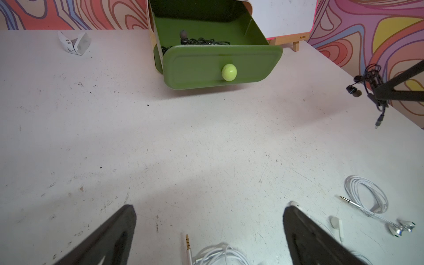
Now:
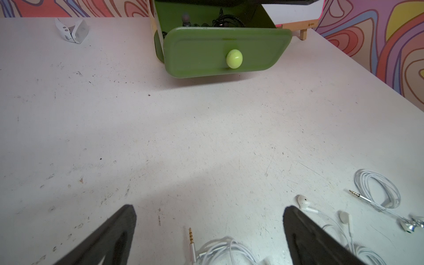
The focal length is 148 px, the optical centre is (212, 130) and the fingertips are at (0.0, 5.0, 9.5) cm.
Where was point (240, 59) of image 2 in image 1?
[235, 72]
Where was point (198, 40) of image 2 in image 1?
[195, 56]
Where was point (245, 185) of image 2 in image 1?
[240, 192]
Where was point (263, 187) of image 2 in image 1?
[257, 193]
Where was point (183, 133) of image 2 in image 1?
[180, 142]
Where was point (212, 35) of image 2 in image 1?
[208, 51]
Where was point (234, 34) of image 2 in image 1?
[229, 50]
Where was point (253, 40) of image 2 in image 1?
[246, 56]
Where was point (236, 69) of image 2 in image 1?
[231, 82]
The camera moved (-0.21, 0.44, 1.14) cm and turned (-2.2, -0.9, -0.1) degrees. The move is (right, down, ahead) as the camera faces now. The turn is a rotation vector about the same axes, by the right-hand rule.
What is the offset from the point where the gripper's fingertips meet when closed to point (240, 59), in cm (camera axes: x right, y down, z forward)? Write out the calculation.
In image 1: (235, 72)
Lens distortion: small
Without the rotation = (235, 72) rotated by (2.2, 0.9, 0.1) degrees = (238, 65)
Parallax in y = 65 - 59 = 6 px, too small to triangulate
Depth ≈ 21.4 cm
Right of the camera ≈ 4.0 cm
Down from the camera ≈ -9.6 cm
From the fingertips = (right, down, depth) - fingertips = (4.0, -9.6, 21.4) - (0.0, 5.0, 9.5) = (4.0, -14.6, 11.9) cm
Would closing now pinch that exact spot? no
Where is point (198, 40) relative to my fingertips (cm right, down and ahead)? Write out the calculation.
In image 1: (195, 56)
Lens distortion: small
Without the rotation = (195, 56) rotated by (2.2, 0.9, 0.1) degrees = (197, 49)
Parallax in y = 49 - 40 = 9 px, too small to triangulate
Depth ≈ 18.5 cm
Right of the camera ≈ -1.7 cm
Down from the camera ≈ -10.5 cm
From the fingertips = (right, down, depth) - fingertips = (-1.7, -10.5, 18.5) - (0.0, 5.0, 9.5) = (-1.7, -15.5, 9.0) cm
Would closing now pinch that exact spot? no
